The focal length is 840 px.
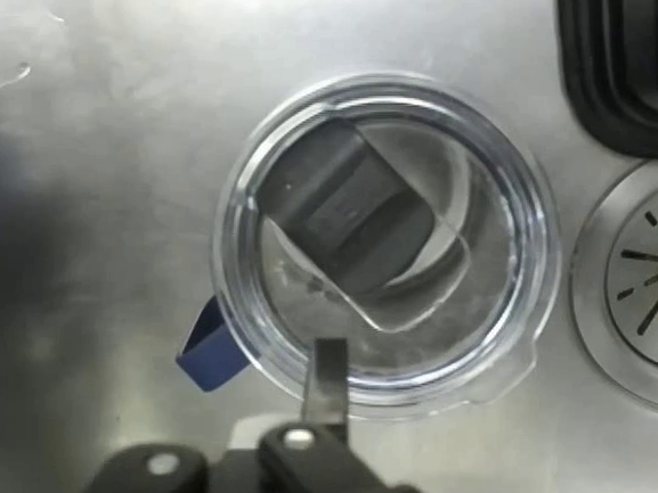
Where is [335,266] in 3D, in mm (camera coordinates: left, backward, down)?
(-2, -228, 6)

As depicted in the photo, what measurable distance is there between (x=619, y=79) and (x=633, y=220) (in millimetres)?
60

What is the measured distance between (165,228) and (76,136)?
0.05 meters

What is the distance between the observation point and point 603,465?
1.180ft

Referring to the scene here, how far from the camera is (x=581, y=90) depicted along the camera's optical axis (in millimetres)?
316

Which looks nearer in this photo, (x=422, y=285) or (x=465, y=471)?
(x=422, y=285)

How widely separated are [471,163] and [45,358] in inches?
8.05

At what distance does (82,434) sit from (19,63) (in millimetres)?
152

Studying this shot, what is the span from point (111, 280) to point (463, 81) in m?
0.16

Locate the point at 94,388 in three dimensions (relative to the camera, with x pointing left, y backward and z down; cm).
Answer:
(9.8, -35.3, 6.0)

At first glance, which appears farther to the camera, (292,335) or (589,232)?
(589,232)

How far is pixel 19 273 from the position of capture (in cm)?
33.4

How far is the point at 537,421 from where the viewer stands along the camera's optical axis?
35.6 cm

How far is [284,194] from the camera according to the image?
0.22m

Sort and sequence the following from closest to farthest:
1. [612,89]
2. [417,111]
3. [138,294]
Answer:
[417,111] → [612,89] → [138,294]

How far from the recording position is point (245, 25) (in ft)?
1.04

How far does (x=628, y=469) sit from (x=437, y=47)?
7.91 inches

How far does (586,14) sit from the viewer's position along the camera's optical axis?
1.002 feet

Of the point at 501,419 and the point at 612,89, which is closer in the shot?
the point at 612,89

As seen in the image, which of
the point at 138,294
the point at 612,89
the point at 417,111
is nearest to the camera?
the point at 417,111

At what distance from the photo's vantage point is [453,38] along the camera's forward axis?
316mm

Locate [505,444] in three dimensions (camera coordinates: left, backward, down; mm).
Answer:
(-78, -360, 87)

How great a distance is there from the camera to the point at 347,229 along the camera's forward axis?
226 mm
